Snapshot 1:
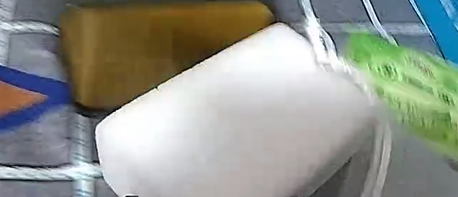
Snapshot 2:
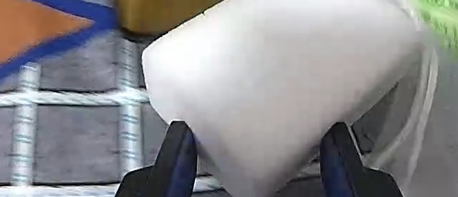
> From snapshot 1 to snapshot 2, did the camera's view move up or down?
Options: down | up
down
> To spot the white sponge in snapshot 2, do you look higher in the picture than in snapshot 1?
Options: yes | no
yes
